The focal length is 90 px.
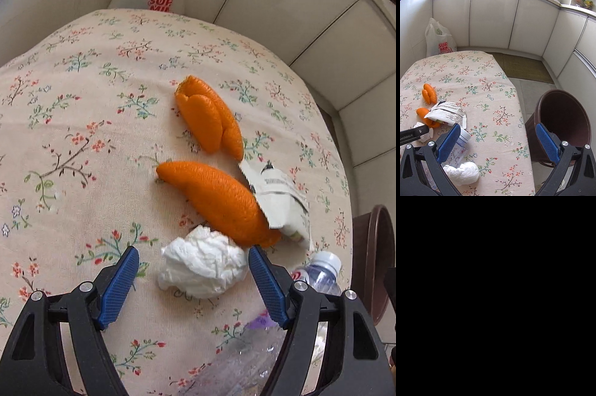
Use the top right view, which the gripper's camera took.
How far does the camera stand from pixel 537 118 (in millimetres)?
207

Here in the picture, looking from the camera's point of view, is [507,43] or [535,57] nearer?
[507,43]

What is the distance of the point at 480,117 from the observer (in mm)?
224

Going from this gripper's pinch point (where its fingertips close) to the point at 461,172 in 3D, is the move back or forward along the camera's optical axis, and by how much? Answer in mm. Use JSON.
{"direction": "back", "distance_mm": 22}

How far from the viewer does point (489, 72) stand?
1.073ft

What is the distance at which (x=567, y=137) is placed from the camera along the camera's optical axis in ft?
0.99

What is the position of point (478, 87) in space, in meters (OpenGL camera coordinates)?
(-0.059, 0.031, -0.278)

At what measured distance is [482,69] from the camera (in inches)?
13.17

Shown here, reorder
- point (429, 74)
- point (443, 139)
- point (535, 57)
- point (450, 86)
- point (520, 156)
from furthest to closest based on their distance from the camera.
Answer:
point (535, 57) → point (429, 74) → point (450, 86) → point (520, 156) → point (443, 139)

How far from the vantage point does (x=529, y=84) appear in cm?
70.8

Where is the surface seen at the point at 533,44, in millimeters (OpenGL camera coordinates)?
(365, 560, -806)

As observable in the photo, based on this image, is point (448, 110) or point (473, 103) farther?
point (473, 103)

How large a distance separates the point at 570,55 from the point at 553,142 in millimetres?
741

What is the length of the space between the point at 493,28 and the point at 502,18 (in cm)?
12.9

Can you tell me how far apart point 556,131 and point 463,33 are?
1.06m

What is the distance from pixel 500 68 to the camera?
369 mm

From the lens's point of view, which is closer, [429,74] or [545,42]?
[429,74]

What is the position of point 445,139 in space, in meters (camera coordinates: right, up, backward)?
(-0.050, -0.039, -0.072)

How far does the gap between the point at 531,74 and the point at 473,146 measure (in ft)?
2.54

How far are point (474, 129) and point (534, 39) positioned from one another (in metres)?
0.96

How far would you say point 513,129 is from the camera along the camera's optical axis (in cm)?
21.5

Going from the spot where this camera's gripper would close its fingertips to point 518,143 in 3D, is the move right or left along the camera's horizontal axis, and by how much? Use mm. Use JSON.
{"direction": "right", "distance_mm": 45}

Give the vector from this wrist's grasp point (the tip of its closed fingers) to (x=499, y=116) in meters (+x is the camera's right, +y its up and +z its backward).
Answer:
(0.002, -0.009, -0.104)

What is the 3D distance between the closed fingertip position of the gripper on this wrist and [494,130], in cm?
8.9

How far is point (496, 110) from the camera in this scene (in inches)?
9.51

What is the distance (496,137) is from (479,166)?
79 mm

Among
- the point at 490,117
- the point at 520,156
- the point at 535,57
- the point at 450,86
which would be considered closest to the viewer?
the point at 520,156
